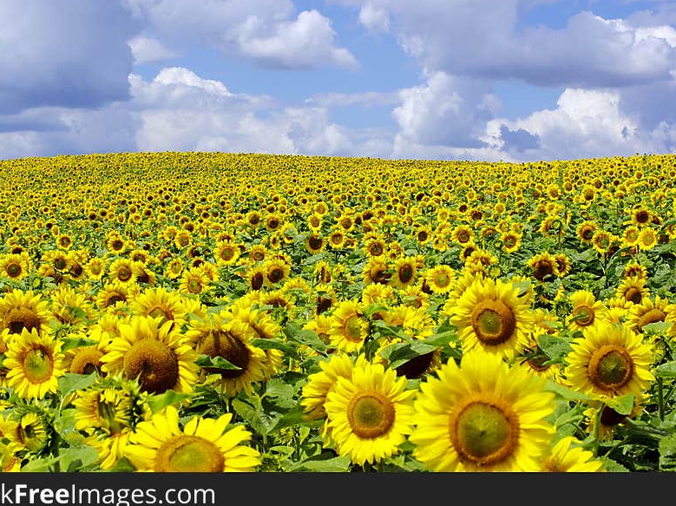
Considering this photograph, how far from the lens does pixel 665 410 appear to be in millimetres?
3968

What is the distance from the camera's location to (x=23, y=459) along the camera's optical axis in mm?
3288

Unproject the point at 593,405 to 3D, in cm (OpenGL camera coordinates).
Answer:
(120, -72, -332)

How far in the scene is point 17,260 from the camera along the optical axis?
12.3 m

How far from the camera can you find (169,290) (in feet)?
34.1

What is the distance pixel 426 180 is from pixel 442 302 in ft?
72.2

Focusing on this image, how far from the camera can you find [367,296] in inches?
271

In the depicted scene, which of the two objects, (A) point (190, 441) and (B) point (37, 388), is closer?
(A) point (190, 441)

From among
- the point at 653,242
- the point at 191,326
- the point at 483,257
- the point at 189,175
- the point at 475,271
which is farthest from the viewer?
the point at 189,175

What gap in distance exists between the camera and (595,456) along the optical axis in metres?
3.01

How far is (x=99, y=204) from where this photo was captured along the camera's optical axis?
2675 cm

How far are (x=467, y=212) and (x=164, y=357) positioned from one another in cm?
1376

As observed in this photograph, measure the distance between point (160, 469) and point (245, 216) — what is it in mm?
16539

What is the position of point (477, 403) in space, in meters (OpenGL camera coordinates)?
(0.47, -0.51, -2.38)

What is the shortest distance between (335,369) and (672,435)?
4.94 feet

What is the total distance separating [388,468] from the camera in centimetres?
287

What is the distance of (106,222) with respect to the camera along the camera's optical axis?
2261 cm

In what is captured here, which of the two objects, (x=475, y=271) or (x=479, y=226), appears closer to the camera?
(x=475, y=271)

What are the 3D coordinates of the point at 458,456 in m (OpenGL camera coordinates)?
(0.41, -0.70, -2.40)

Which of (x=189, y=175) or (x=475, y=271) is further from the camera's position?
(x=189, y=175)

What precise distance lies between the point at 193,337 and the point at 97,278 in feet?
26.9

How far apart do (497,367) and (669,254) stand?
10971 millimetres

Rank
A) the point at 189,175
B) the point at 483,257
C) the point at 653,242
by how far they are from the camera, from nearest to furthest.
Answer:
the point at 483,257 → the point at 653,242 → the point at 189,175
